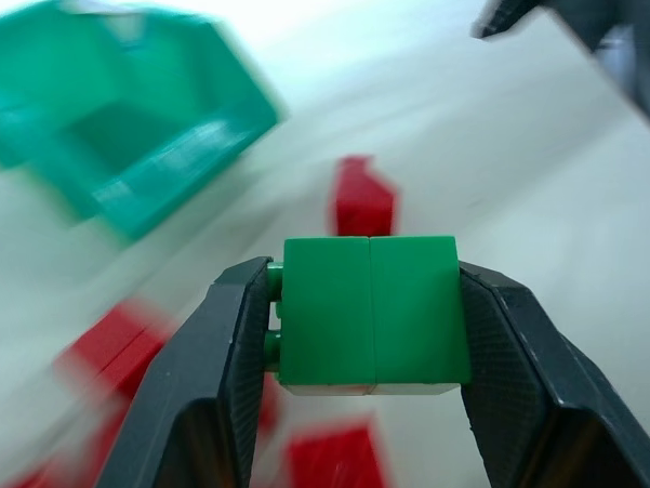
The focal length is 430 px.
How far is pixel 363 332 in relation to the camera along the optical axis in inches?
3.46

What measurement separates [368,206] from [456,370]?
0.375 ft

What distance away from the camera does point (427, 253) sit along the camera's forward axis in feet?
0.31

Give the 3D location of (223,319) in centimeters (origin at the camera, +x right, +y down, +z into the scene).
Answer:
(-1.7, 1.3, 7.1)

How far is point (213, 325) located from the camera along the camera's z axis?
0.228 ft

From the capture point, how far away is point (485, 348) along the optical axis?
0.08 m

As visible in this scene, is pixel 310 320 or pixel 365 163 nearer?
pixel 310 320

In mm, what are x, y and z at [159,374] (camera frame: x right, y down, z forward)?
(-24, 19, 62)

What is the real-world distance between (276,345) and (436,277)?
0.04 meters

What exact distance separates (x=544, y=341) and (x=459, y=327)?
0.02 metres

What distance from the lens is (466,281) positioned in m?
0.09

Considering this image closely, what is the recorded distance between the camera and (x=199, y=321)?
0.07m

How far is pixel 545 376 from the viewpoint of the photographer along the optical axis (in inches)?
2.39

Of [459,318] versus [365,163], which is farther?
[365,163]

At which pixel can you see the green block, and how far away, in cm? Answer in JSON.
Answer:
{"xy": [371, 310], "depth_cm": 9.0}

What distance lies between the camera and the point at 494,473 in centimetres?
7.5

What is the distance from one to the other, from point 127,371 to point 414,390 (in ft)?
0.33

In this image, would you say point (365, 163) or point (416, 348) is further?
point (365, 163)
